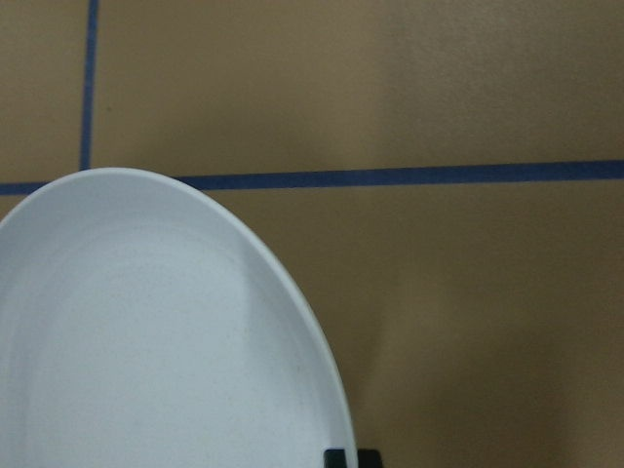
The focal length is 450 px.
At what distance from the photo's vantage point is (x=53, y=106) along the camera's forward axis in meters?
0.345

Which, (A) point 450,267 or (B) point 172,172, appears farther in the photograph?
(B) point 172,172

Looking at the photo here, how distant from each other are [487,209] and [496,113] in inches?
2.12

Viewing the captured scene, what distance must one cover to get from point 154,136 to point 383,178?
6.51 inches

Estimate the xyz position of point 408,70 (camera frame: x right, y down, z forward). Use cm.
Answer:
(5.6, -9.6, 26.7)

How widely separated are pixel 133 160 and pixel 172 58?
76 mm

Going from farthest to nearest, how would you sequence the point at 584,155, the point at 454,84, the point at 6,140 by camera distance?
the point at 6,140
the point at 454,84
the point at 584,155

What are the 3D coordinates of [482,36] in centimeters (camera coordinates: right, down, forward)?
(9.6, -11.1, 25.6)

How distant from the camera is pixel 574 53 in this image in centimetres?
24.1

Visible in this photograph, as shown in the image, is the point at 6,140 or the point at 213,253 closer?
the point at 213,253

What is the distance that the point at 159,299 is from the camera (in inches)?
7.81

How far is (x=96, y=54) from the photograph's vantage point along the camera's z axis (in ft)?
1.102

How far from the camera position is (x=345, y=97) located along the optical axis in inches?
10.91

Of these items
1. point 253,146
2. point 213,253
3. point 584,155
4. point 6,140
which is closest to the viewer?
point 213,253

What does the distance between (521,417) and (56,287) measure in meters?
0.246

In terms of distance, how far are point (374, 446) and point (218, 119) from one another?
22.7 centimetres

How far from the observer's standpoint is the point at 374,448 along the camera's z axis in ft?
0.855

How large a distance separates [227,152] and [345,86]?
0.288ft

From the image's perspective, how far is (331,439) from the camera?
165 mm

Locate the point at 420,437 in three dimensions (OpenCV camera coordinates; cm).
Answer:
(6.1, 11.6, 25.4)

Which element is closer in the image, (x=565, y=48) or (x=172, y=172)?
(x=565, y=48)

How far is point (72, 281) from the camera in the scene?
0.213m

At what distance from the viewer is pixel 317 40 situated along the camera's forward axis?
0.285 metres
